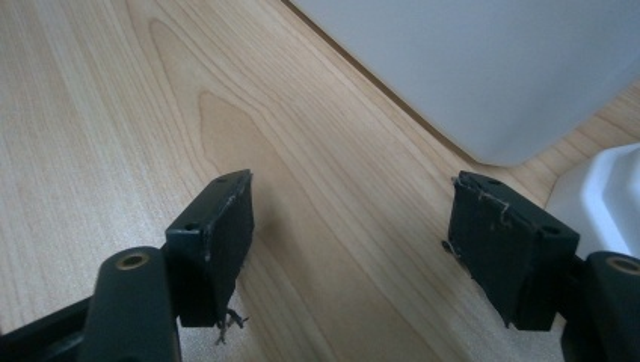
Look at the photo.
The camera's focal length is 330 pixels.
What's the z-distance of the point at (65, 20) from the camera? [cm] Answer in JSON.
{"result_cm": 16.0}
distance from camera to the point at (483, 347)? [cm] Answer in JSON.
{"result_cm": 9.0}
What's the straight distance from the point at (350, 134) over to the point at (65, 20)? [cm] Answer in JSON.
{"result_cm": 15.4}
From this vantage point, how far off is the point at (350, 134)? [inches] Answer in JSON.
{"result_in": 4.9}
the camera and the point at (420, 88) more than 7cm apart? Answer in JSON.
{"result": true}
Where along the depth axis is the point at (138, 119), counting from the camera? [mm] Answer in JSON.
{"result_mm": 130}
